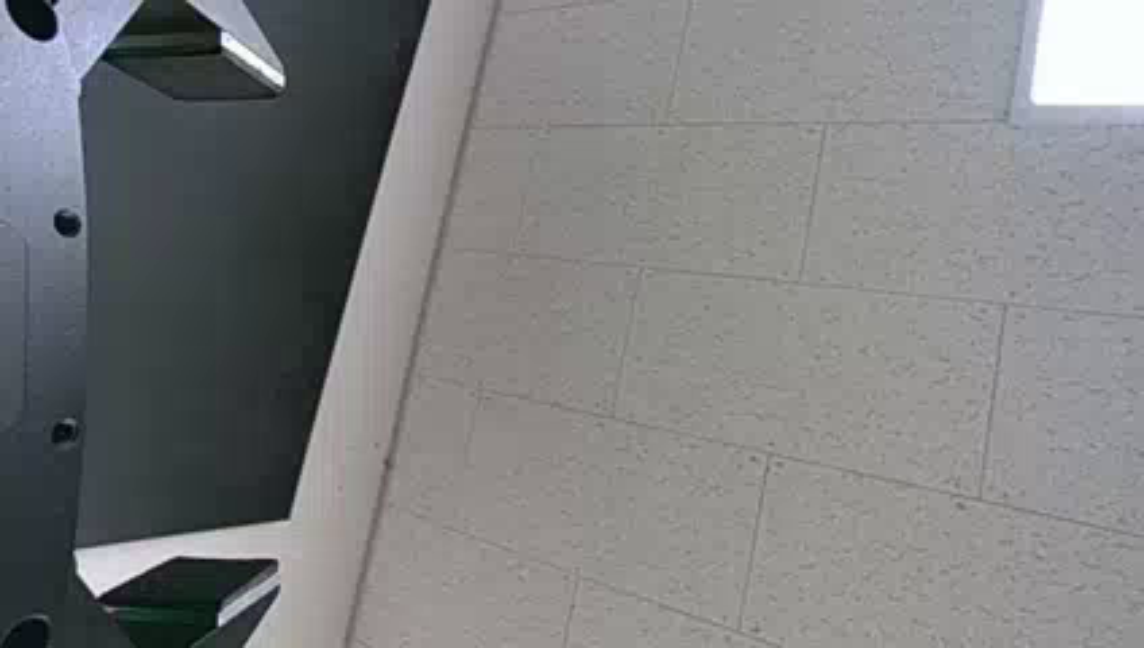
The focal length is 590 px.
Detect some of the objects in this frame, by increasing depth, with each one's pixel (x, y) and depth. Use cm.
large black panel: [225, 238]; 86.8 cm
white ceiling light: [1083, 60]; 89.1 cm

